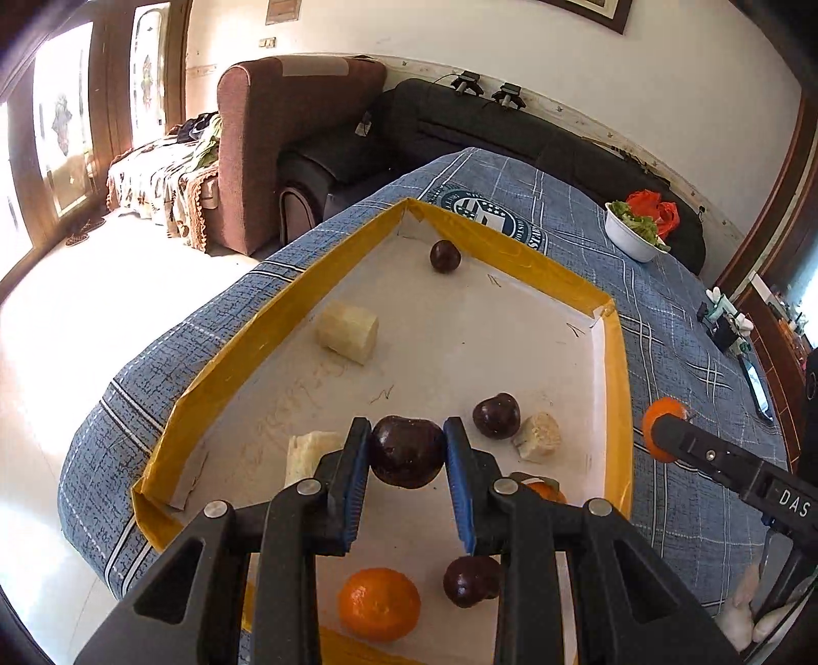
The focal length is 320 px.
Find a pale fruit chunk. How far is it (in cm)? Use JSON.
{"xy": [345, 329], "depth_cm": 18.1}
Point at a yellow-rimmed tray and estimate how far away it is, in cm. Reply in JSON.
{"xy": [512, 322], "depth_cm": 25.9}
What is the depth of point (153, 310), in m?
1.04
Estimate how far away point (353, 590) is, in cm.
9.7
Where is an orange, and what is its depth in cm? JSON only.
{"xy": [379, 601], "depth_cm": 9.3}
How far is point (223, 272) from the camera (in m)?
1.26
